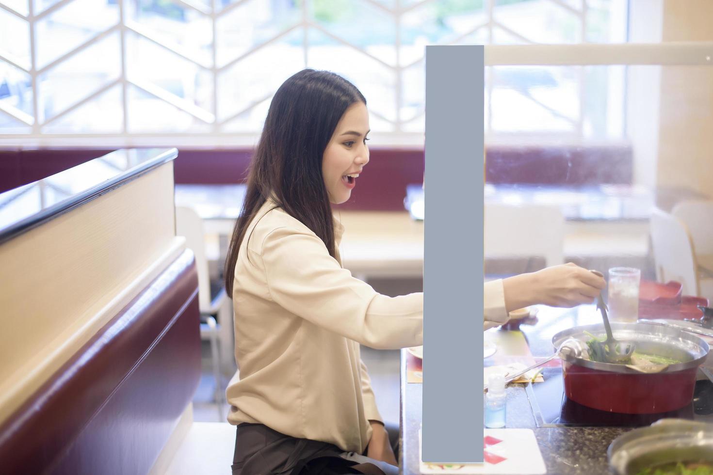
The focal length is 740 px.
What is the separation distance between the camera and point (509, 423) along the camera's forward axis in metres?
1.14

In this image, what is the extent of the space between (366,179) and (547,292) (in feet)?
9.73

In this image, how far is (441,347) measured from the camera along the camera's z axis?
3.07 ft

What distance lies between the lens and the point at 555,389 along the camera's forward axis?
4.12 ft

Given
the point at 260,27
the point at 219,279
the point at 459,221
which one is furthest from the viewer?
the point at 260,27

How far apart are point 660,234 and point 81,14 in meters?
3.67

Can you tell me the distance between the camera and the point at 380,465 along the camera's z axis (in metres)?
1.46

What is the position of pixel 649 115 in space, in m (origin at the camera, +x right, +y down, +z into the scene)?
(0.51, -0.21, 1.28)

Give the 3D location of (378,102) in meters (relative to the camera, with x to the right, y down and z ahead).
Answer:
(0.12, -0.77, 4.19)

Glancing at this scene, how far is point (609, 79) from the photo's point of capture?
1259 millimetres

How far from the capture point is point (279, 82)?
4.14 m

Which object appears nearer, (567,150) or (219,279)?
(567,150)

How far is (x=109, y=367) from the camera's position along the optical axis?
1.35 m

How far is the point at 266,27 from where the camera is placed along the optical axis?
4090 millimetres

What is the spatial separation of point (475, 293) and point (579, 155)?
19.1 inches

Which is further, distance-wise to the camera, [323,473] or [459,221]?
[323,473]

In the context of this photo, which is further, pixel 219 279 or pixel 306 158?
pixel 219 279

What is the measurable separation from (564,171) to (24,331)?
938 mm

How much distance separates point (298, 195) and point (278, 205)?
0.14 ft

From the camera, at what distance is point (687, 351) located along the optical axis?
3.82 feet

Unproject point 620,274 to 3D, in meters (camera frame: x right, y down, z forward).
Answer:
(0.44, 0.06, 1.24)

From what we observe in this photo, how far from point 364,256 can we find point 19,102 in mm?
2195

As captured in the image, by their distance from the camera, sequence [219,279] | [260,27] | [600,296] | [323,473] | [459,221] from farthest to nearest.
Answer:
[260,27], [219,279], [323,473], [600,296], [459,221]
